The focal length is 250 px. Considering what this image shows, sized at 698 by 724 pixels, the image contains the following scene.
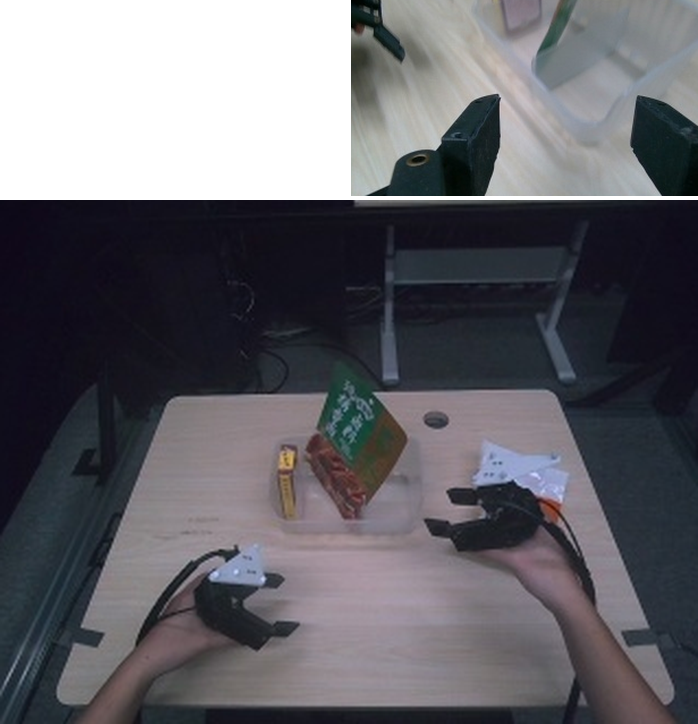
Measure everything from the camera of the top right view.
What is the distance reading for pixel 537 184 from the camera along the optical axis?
218 mm

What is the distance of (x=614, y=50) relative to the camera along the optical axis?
0.301 m

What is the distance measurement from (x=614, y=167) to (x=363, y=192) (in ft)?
0.747

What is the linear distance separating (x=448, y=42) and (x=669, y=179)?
0.330 m

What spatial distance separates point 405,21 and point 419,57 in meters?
0.092

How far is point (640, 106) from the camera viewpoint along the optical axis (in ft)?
0.290

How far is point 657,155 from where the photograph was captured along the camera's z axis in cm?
7.9

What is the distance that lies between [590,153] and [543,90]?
76 millimetres

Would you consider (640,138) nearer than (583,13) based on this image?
Yes

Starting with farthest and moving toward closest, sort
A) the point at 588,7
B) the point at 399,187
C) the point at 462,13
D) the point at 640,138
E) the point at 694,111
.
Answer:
the point at 462,13 → the point at 588,7 → the point at 694,111 → the point at 640,138 → the point at 399,187

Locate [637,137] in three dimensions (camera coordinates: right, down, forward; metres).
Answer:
(0.043, 0.015, 0.091)

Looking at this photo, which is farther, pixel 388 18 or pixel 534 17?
pixel 388 18

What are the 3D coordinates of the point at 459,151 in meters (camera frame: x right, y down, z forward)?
(-0.018, 0.015, 0.069)

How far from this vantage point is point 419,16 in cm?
39.5

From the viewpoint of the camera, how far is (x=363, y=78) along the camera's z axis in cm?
32.2

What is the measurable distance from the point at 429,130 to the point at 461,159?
21.2cm

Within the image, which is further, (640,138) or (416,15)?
(416,15)

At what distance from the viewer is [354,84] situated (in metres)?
0.318

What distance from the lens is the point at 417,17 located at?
394 mm

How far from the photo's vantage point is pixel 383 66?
333mm

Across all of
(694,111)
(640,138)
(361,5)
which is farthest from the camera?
(361,5)

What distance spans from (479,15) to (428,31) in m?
0.119

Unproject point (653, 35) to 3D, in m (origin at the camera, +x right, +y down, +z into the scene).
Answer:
(0.137, -0.067, 0.251)
